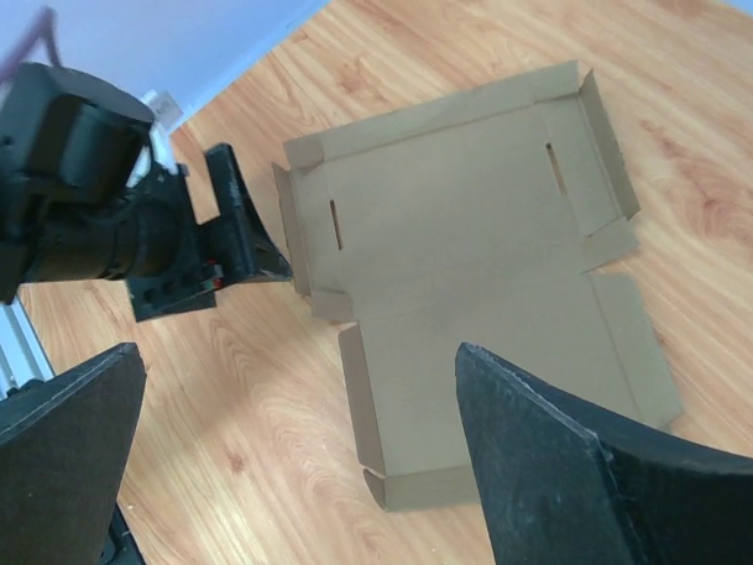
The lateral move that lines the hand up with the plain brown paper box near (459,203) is 14.9 centimeters to the right.
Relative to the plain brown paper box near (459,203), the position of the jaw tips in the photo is lower.
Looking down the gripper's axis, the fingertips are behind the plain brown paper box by 28.5 centimeters.
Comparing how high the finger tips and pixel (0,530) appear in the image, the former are higher.
